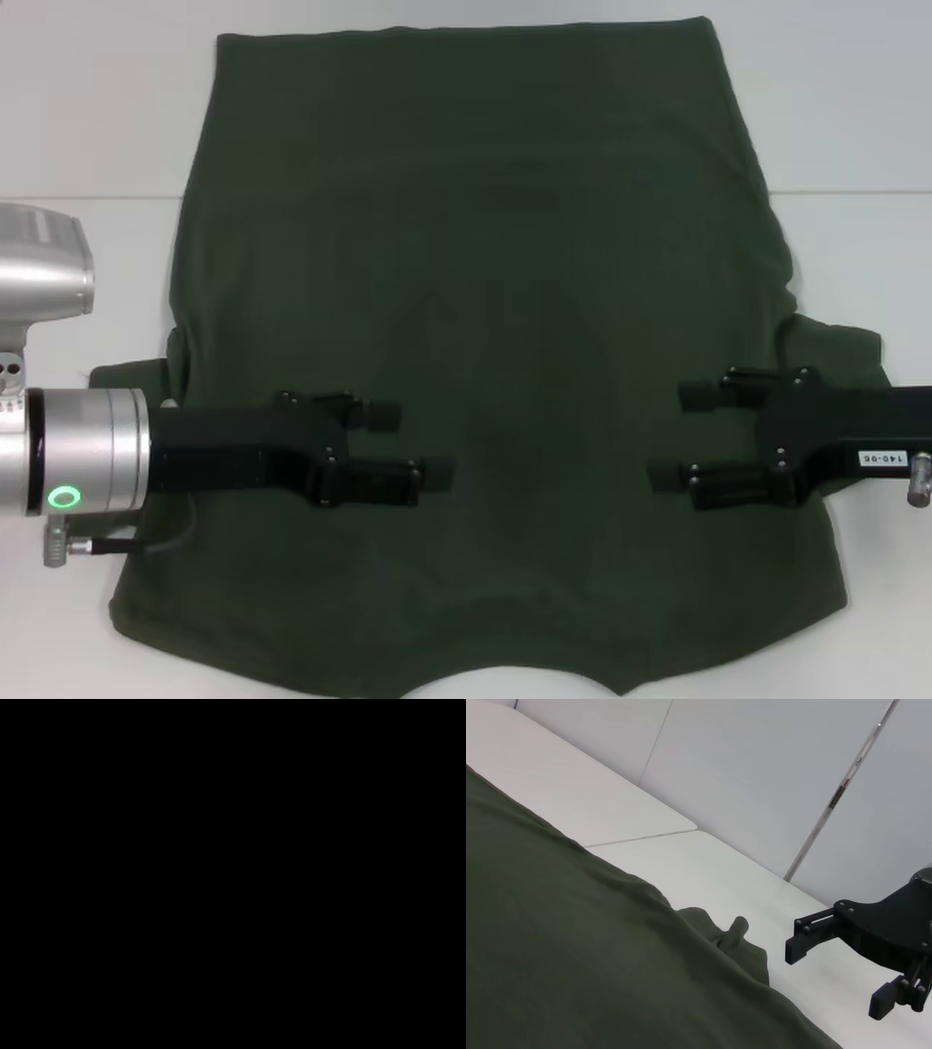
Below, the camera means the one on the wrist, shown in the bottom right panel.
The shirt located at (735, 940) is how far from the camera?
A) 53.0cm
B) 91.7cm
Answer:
A
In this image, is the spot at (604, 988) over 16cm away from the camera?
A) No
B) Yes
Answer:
B
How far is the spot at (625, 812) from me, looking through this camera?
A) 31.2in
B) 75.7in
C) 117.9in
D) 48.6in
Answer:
A
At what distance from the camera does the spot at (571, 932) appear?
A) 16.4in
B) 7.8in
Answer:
A
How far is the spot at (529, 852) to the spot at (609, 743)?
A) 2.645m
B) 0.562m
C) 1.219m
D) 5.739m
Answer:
B
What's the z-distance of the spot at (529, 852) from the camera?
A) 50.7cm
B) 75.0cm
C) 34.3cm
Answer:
A
